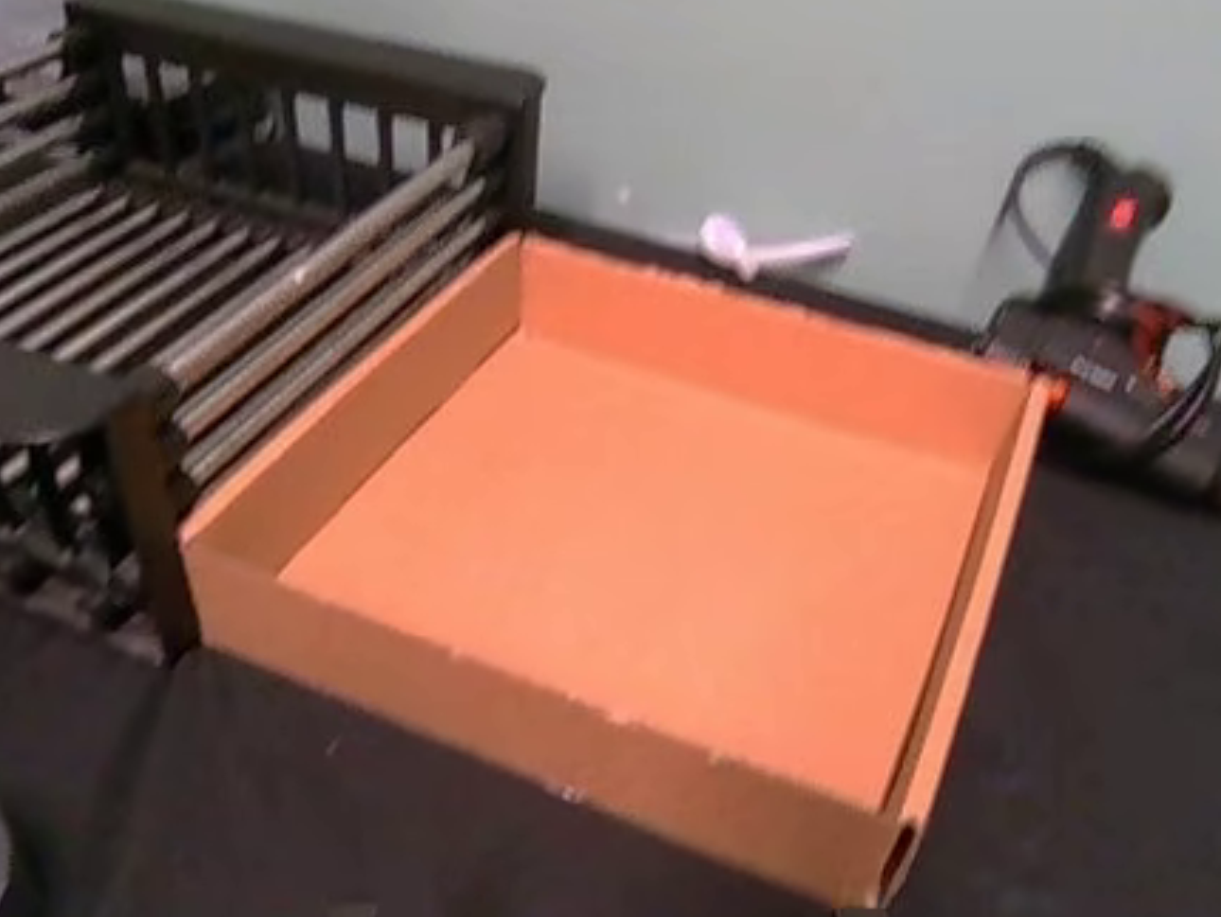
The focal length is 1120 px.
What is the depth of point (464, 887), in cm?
26.6
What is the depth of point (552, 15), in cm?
48.0
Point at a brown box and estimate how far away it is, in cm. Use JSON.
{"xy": [651, 535], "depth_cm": 36.3}
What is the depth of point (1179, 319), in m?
0.393
